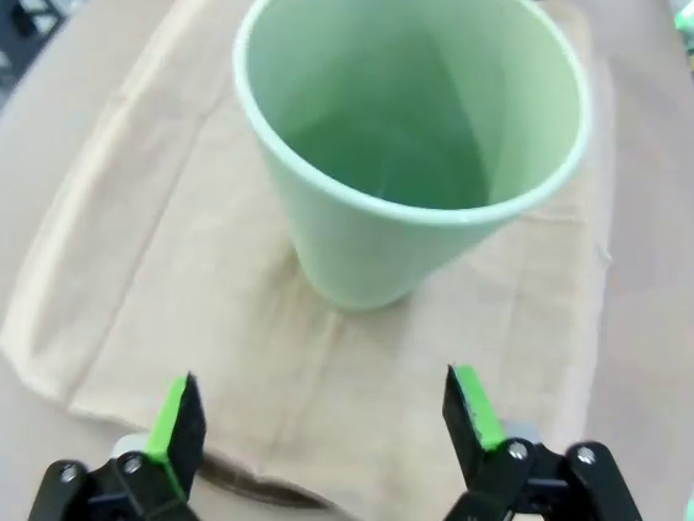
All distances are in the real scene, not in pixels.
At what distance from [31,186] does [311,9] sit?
254 millimetres

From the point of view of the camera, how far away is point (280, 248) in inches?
9.74

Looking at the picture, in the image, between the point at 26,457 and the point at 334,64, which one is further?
the point at 26,457

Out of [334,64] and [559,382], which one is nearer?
[334,64]

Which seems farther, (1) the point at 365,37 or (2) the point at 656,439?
(2) the point at 656,439

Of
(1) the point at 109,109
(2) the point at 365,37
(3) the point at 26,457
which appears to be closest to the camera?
(2) the point at 365,37

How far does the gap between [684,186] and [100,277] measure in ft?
1.425

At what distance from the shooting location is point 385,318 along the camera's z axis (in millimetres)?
239

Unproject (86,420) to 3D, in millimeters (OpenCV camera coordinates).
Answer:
(-150, 92, 215)

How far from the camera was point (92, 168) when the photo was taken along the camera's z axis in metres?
0.240

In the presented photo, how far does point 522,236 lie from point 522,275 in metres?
0.025

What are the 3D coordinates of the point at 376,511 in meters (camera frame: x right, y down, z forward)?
(0.014, 0.121, 0.192)

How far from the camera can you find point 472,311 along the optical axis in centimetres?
24.2

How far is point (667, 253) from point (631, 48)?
8.52 inches

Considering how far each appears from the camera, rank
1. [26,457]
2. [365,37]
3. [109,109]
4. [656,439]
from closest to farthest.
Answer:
[365,37] < [26,457] < [656,439] < [109,109]

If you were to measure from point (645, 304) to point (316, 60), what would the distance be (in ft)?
0.881

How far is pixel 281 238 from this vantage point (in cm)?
24.9

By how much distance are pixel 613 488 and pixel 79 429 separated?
0.843ft

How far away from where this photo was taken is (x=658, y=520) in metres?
0.216

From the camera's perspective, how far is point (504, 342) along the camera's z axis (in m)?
0.236

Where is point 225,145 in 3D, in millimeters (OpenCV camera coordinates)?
(-76, -71, 264)

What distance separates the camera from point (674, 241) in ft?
0.910

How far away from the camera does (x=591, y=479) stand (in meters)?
0.081
